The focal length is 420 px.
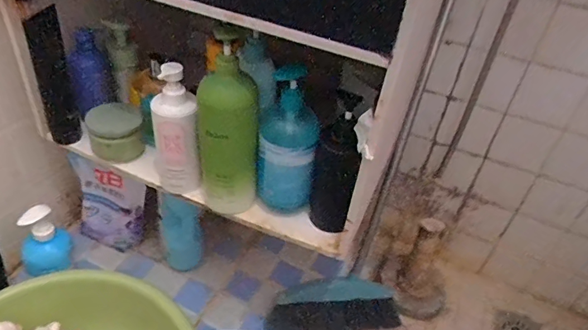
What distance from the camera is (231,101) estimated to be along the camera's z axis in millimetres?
524

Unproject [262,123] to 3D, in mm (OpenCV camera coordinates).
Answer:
(-42, -55, 558)

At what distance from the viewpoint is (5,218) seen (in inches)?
31.42

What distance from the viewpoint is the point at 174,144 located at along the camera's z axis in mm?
608

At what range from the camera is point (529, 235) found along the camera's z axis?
1.040 m

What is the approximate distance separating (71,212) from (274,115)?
2.061 feet

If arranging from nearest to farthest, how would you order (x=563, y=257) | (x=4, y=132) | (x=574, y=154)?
(x=4, y=132), (x=574, y=154), (x=563, y=257)

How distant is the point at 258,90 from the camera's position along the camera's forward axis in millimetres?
554

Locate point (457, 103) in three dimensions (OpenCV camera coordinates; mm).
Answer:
(352, -131, 906)

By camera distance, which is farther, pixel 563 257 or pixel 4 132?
pixel 563 257

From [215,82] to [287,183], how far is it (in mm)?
172

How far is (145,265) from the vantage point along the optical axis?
3.037 ft

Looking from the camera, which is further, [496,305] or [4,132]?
[496,305]

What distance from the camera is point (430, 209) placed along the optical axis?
1053 mm

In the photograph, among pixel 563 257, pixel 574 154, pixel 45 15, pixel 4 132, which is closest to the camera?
pixel 45 15

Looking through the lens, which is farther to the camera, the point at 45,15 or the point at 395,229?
the point at 395,229

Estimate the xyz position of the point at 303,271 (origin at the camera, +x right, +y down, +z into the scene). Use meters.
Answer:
(0.022, 0.245, 0.966)

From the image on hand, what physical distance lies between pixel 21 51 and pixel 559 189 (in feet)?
3.466

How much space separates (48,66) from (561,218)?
108.8cm

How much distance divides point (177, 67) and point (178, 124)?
0.266ft

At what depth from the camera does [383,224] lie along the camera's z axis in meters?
1.080

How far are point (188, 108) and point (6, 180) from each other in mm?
454

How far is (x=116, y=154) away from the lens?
705mm
